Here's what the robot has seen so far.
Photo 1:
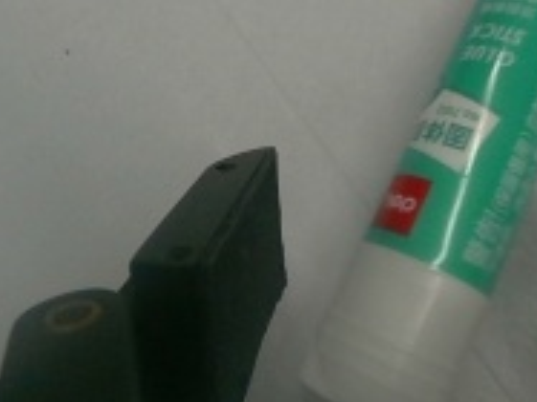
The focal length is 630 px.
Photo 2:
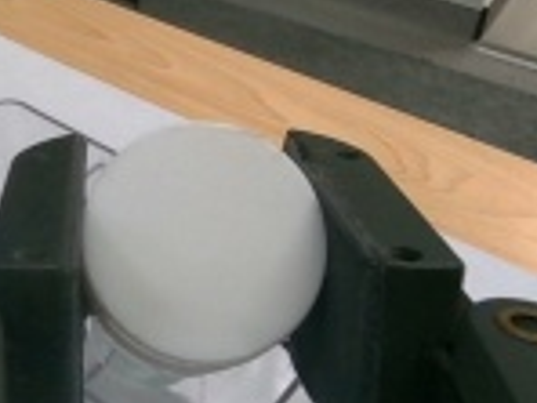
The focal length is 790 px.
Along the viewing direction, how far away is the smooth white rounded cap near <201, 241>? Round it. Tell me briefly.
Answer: Looks like 9 centimeters.
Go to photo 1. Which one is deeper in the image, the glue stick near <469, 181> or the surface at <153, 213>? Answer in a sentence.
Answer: The surface at <153, 213> is more distant.
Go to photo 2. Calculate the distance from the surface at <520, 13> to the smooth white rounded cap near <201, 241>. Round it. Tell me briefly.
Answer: roughly 186 centimeters
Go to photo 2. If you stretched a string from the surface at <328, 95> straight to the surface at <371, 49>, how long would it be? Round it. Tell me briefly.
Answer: Close to 128 centimeters.
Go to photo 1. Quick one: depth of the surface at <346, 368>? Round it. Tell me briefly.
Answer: Around 11 centimeters.
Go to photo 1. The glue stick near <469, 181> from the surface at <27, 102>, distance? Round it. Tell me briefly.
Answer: approx 10 centimeters
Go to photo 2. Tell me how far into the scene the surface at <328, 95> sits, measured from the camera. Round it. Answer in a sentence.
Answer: The camera is 48 centimeters from the surface at <328, 95>.
